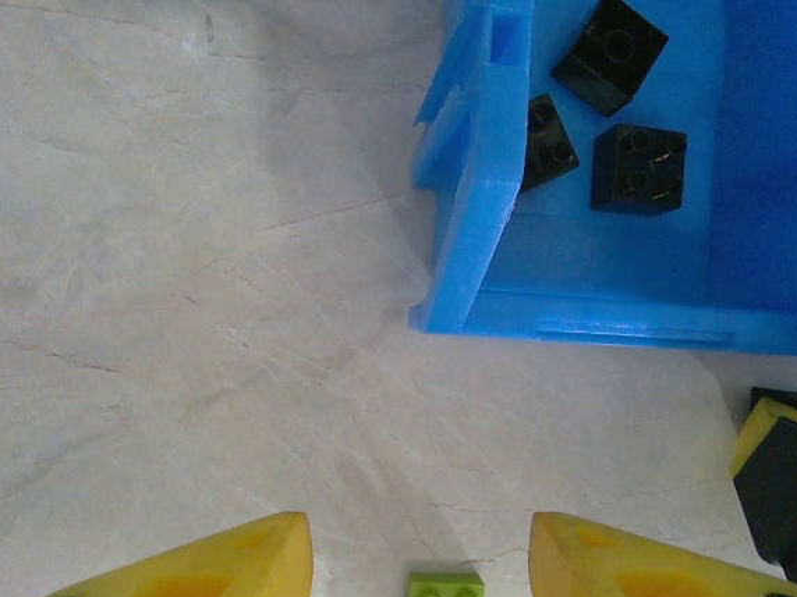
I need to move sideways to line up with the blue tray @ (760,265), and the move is 13.8 centimeters to the right.
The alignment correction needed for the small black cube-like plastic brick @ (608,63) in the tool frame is 7.7 centimeters to the right and 7.5 centimeters up.
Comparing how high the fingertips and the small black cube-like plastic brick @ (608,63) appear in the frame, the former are lower.
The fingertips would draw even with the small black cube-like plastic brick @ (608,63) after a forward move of 17.6 centimeters.
